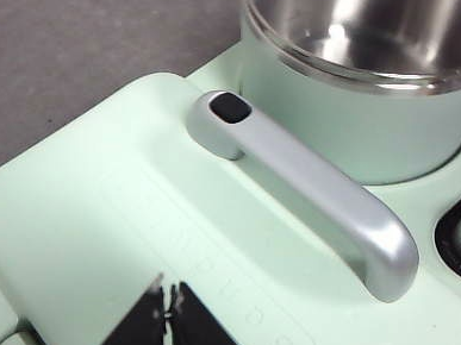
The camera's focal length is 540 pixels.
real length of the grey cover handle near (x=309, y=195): 13.8 centimetres
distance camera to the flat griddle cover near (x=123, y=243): 28.7 centimetres
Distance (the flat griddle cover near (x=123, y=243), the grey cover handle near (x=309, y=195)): 9.9 centimetres
